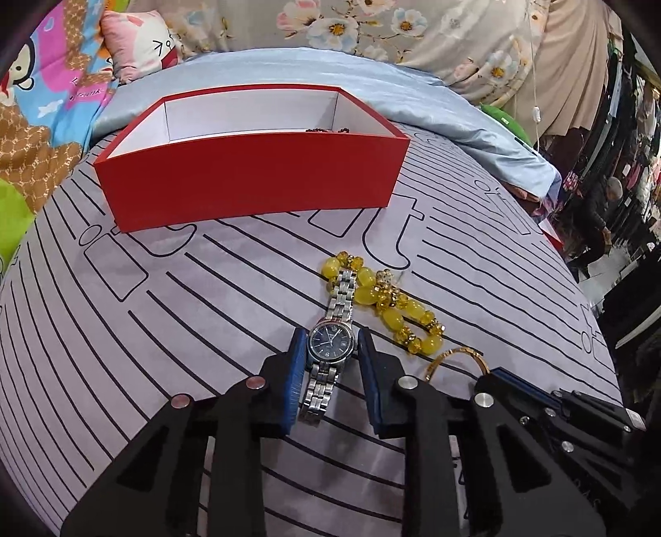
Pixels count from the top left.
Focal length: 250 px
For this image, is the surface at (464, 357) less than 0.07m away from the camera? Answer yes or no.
no
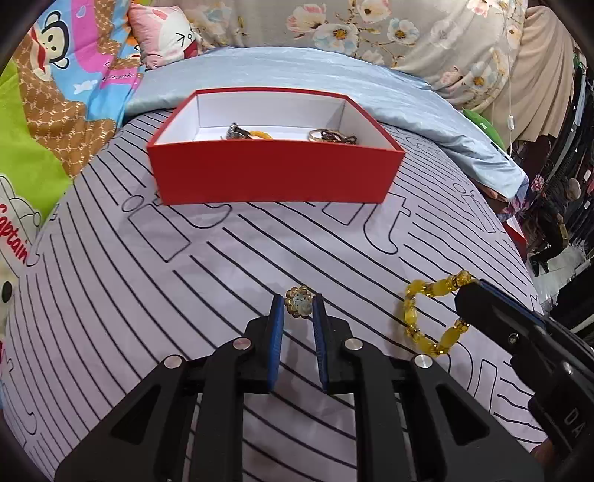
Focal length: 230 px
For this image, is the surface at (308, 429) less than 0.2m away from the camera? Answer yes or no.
yes
